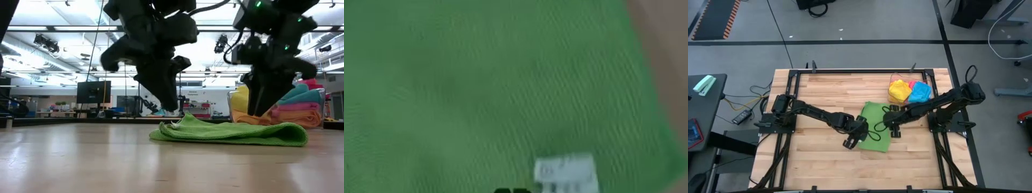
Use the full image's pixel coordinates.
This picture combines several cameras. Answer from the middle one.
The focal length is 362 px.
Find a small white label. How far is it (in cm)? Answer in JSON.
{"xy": [567, 179], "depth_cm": 14.8}
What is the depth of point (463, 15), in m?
0.157
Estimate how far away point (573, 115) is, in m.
0.149
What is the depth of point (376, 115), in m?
0.161
